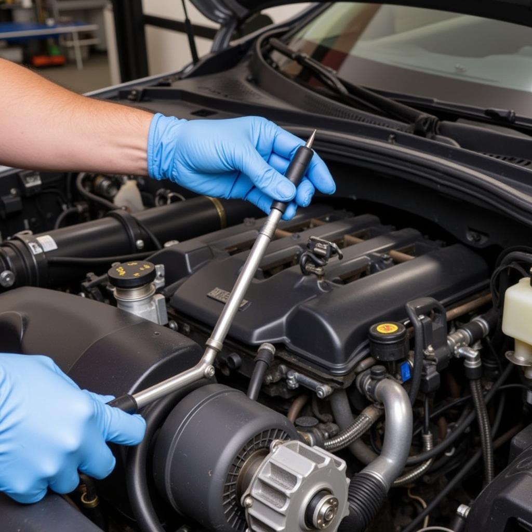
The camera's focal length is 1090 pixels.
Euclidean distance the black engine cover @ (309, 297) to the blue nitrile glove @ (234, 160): 18 centimetres
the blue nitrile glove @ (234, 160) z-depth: 126 centimetres
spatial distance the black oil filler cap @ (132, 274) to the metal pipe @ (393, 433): 35 centimetres
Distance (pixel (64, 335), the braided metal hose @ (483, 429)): 49 centimetres
